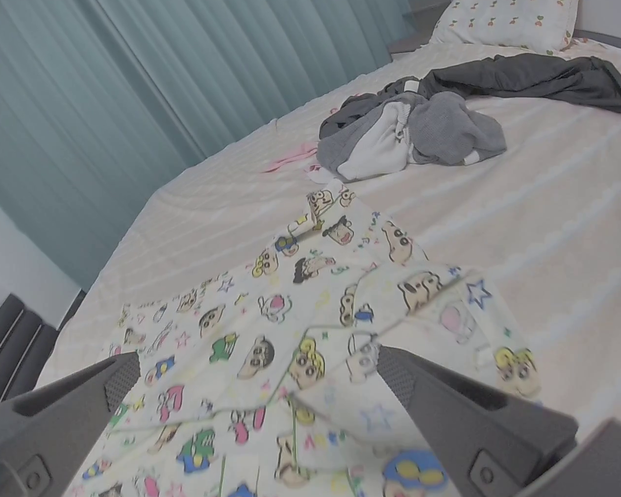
How far apart, point to point, are the spot at column 181, row 430 and the spot at column 152, row 313, in cm? Tell me briefly.
Answer: My estimate is 24.7 centimetres.
How far apart, point to point, are the spot at column 279, row 307 and the spot at column 114, row 150, in cm? Tell me briefly.
Answer: My estimate is 160.8 centimetres.
How far apart, point to point, are the spot at column 425, row 303 and the spot at column 84, row 174, in cm? Tell me briefly.
Answer: My estimate is 193.3 centimetres.
Say whether the spot at column 181, row 430 is located less than 40 centimetres from the camera that shot this.
Answer: Yes
What's the camera depth reading for the spot at column 425, row 303, in cm? Tell me briefly.
Answer: It's about 23.0 centimetres away.
Estimate the camera's range to the spot at column 114, row 150. Measure in cm. Tell me briefly.
Answer: I'd estimate 119.3 centimetres.
Depth of the spot at column 84, row 174 minus depth of the spot at column 279, row 307, in cm? Tell me briefly.
Answer: Around 89.4 centimetres deeper.
